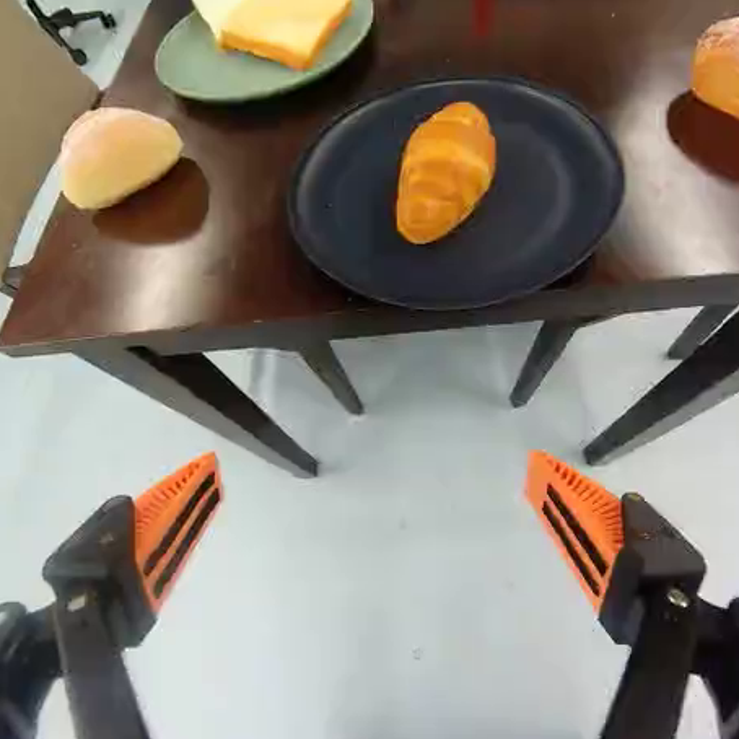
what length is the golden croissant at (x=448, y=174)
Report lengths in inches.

4 inches

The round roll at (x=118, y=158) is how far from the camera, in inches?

12 inches

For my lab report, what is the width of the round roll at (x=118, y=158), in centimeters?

10 centimeters

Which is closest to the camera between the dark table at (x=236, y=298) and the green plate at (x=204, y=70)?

the dark table

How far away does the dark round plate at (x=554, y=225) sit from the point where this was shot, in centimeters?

27 centimeters

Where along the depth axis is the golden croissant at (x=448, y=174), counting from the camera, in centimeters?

26 centimeters

